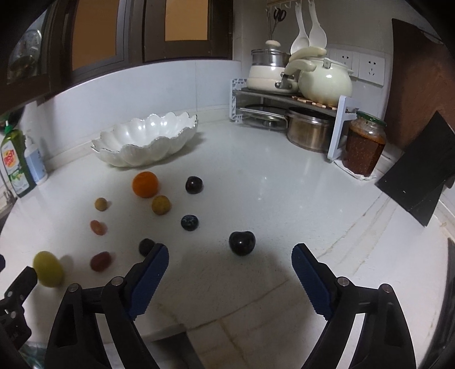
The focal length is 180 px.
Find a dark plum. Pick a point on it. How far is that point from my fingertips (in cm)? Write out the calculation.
Where the fingertips would meet: at (231, 243), depth ≈ 12.9 cm
Dark plum: at (242, 243), depth ≈ 18.0 cm
Ahead = object depth - fingertip depth = 18.0 - 12.9 = 5.1 cm
Right of the fingertips ≈ 1.1 cm
Down from the fingertips ≈ 1.4 cm
Total distance = √(ahead² + right² + down²) = √(5.1² + 1.1² + 1.4²) = 5.4 cm
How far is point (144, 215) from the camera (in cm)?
23.4
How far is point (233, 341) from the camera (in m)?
0.113
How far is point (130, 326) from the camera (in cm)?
4.2
